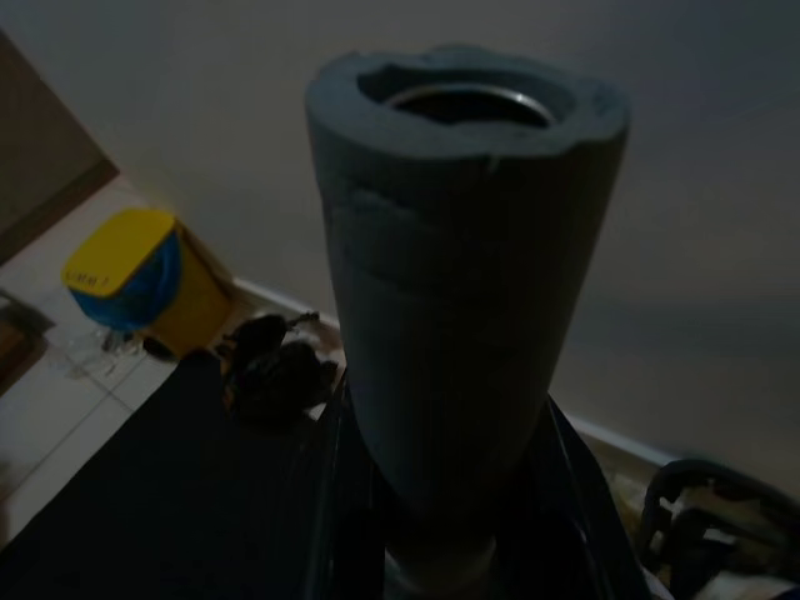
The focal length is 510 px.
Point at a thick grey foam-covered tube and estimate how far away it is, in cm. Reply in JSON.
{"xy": [463, 224], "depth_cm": 5.2}
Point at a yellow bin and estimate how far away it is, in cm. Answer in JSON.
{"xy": [118, 253], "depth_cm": 90.2}
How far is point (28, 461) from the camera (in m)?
0.962
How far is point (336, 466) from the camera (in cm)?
6.3
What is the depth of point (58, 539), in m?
0.849
